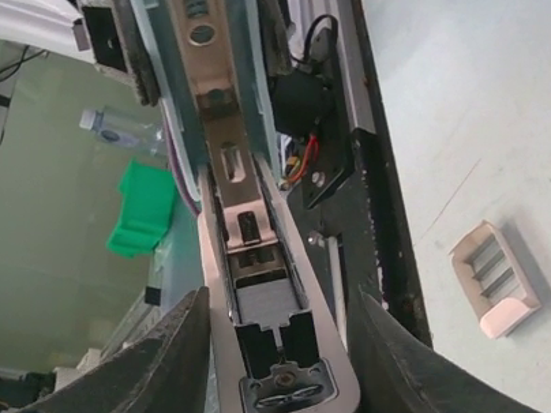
| closer to camera (the point at (209, 180) vs the point at (42, 255)) | point at (209, 180) |
| closer to camera (the point at (445, 102) vs the point at (263, 29)) | point at (263, 29) |
| closer to camera (the point at (7, 304) vs the point at (418, 299)) | point at (418, 299) |
